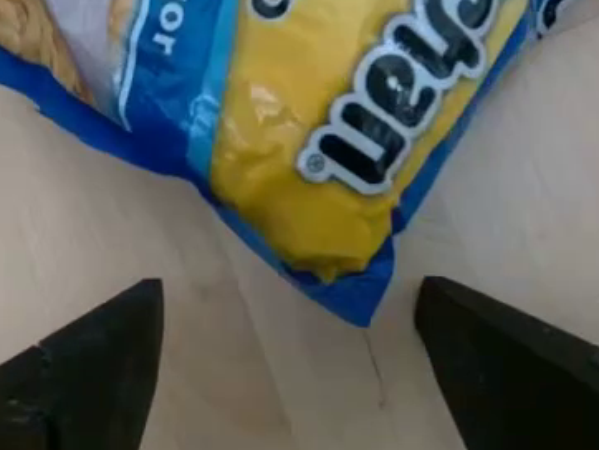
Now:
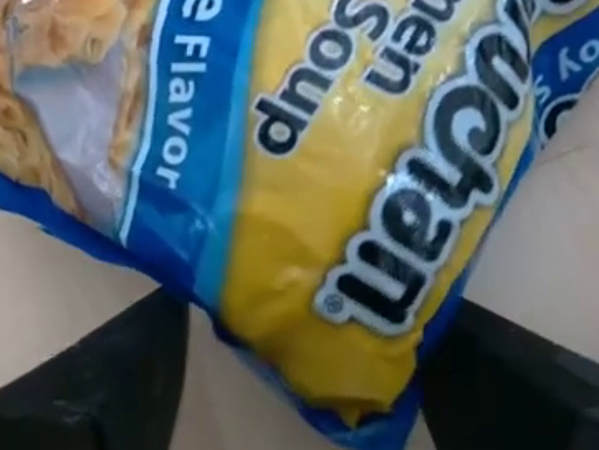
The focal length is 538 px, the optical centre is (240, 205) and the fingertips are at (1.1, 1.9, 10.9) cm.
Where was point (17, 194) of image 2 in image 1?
[18, 70]
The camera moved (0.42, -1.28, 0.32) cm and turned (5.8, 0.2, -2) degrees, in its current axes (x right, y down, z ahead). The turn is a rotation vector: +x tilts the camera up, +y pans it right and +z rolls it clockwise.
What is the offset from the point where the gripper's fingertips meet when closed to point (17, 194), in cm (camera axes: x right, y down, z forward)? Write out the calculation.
Same point in image 1: (18, 70)
Lens distortion: small
Without the rotation = (18, 70) rotated by (-5.8, -0.2, 2) degrees = (24, 119)
Disparity in y = 119 - 194 = -75 px
Pixels from centre = 119 - 205 = -86 px
Depth = (focal length × move down - pixels from centre × move ahead) / disparity = (538 × (-1.28) - (-86) × 0.32) / (-75) = (-688.64 - (-27.52)) / (-75) = -661.12 / (-75) = 8.8 cm
Right of the camera = (x - centre x) × depth / focal length = (17 - 240) × 8.8 / 538 = -3.6 cm
Down from the camera = (y - centre y) × depth / focal length = (194 - 205) × 8.8 / 538 = -0.2 cm
Offset = (right, down, depth) - fingertips = (-3.6, -0.2, 8.8) - (1.1, 1.9, 10.9) = (-4.7, -2.1, -2.1) cm
If I closed now, would that point be between the fingertips? no
